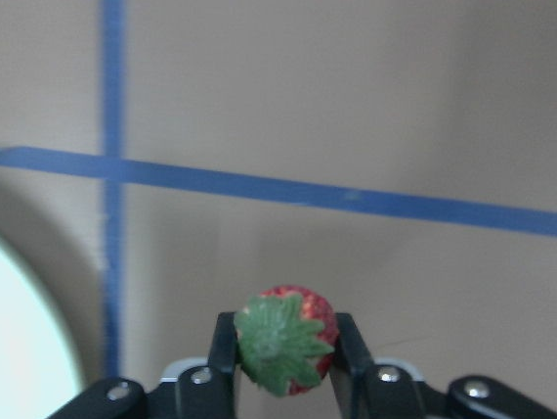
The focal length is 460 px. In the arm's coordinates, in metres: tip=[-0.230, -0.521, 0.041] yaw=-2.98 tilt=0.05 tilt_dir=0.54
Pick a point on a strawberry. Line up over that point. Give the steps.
Strawberry: pixel (286, 326)
Where the gripper would land: (285, 343)
Offset right in the picture ≈ 0.001 m
Offset up in the picture ≈ 0.016 m
Picture right, in the arm's axes = (cos(yaw), sin(yaw)) = (cos(-2.98), sin(-2.98)) = (-0.987, -0.161)
Picture up, in the arm's axes = (-sin(yaw), cos(yaw)) = (0.161, -0.987)
Move = offset right × picture right + offset up × picture up = 0.001 × (-0.987, -0.161) + 0.016 × (0.161, -0.987) = (0.002, -0.016) m
Goal = tip + move = (-0.230, -0.521) + (0.002, -0.016) = (-0.228, -0.537) m
Length of the move = √(0.002² + (-0.016)²) = 0.016 m
Lined up already (within 0.02 m)? 0.016 < 0.02, so yes
